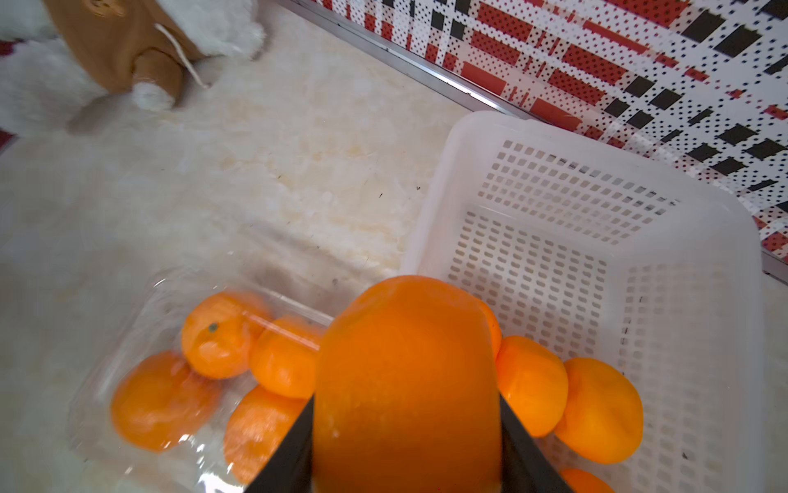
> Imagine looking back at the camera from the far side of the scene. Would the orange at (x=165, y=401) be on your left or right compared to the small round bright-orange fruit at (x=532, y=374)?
Right
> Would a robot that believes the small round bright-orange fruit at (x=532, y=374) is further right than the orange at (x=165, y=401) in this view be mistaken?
No
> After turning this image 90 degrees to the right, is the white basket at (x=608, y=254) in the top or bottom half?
Bottom
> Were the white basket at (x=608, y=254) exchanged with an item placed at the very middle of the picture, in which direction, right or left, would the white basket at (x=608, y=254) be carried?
Left
